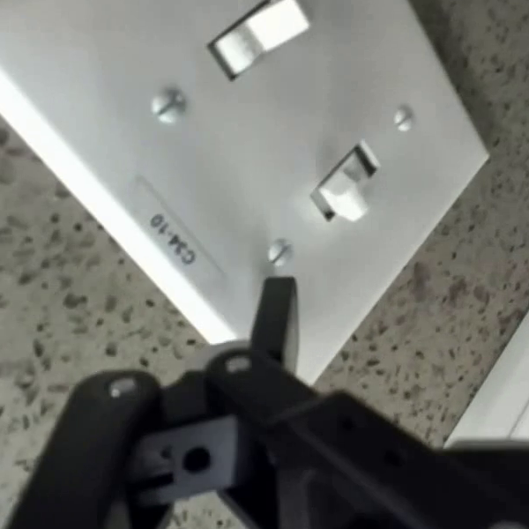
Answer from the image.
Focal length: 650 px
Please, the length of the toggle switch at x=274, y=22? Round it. Probably 1 inch.
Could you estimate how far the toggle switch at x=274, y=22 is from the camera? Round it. 6 inches from the camera.
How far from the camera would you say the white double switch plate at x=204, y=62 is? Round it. 6 inches.
